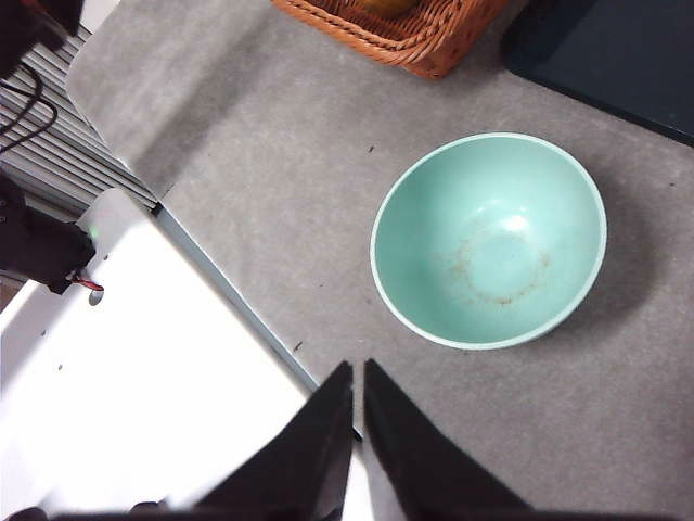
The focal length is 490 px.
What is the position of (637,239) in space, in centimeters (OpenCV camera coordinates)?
(15.6, -1.1, 27.3)

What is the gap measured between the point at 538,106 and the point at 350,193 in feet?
0.466

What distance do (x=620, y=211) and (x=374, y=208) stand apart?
15.7 centimetres

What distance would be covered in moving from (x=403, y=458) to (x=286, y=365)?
27.6 cm

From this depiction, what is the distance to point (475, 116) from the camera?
0.346 meters

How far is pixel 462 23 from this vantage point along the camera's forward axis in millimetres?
307

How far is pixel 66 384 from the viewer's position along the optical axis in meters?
0.433

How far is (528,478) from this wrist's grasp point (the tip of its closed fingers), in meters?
0.179

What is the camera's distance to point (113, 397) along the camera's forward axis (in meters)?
0.402

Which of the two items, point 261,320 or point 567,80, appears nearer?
point 567,80

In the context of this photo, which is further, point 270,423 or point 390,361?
point 270,423

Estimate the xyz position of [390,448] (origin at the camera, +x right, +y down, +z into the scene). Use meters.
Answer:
(0.006, 0.031, 0.081)

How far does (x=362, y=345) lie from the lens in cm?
32.2

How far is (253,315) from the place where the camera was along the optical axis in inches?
14.60

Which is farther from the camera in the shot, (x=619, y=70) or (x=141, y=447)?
(x=141, y=447)

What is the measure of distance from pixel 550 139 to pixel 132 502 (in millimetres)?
385

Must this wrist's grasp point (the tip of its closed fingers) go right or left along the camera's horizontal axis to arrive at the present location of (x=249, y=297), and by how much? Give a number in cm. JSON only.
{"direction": "left", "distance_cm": 8.2}

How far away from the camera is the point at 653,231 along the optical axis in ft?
0.886

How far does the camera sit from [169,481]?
0.350m

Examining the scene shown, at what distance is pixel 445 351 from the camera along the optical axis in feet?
0.978

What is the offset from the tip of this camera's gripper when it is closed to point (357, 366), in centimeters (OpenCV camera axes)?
(0.0, 4.0, 19.5)

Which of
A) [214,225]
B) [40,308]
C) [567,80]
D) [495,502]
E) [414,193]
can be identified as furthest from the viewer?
[40,308]

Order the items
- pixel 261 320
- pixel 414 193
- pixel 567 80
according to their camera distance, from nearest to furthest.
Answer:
pixel 414 193 < pixel 567 80 < pixel 261 320

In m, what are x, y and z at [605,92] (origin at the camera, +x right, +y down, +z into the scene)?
(0.155, -0.103, 0.304)

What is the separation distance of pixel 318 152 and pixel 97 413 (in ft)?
0.922

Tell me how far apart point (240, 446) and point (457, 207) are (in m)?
0.216

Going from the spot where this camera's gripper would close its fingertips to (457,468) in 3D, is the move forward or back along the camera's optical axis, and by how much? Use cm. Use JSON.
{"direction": "back", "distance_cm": 4.8}
